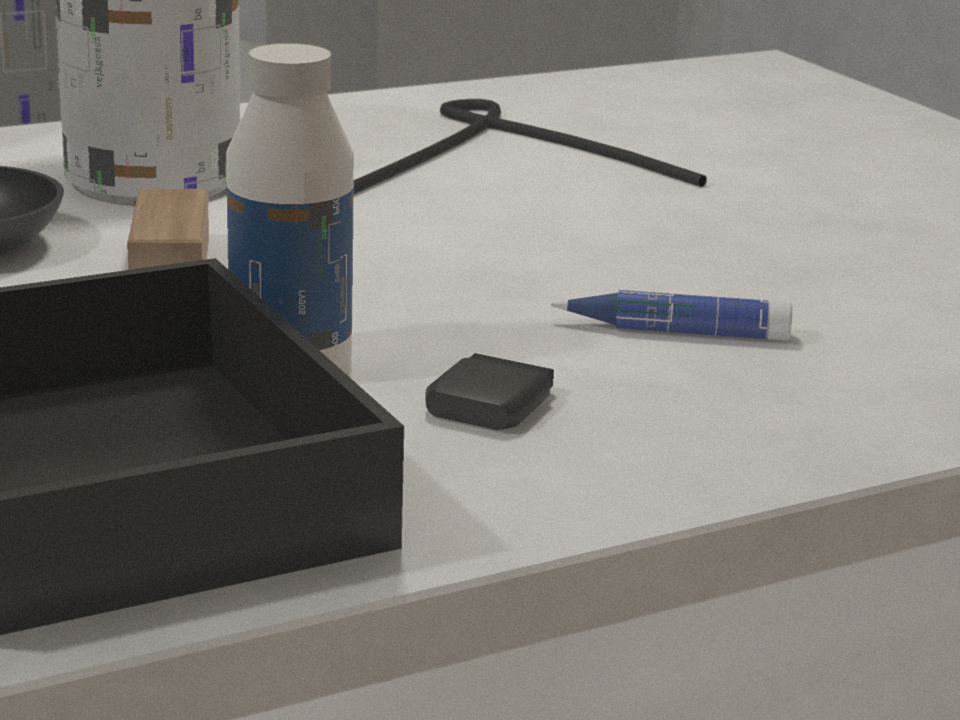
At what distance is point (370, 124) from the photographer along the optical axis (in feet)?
3.549

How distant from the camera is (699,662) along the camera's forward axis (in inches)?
77.08

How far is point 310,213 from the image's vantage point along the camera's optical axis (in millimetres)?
713

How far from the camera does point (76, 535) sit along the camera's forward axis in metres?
0.566

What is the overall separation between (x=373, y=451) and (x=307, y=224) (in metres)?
0.139

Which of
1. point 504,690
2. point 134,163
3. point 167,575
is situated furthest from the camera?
point 504,690

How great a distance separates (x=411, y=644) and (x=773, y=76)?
701 millimetres

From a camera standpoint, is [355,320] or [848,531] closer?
[848,531]

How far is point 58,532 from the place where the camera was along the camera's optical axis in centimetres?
56.3

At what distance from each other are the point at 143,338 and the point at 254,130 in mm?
93

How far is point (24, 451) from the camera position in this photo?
2.208ft

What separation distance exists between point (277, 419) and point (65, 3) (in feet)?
1.022

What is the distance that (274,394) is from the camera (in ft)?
2.274

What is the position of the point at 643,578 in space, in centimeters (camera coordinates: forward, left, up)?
(63.9, -5.4, -7.3)

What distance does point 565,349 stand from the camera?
0.785 metres

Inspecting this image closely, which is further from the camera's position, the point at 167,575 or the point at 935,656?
the point at 935,656

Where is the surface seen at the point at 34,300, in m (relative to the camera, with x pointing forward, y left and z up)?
(0.709, 0.164, 0.022)
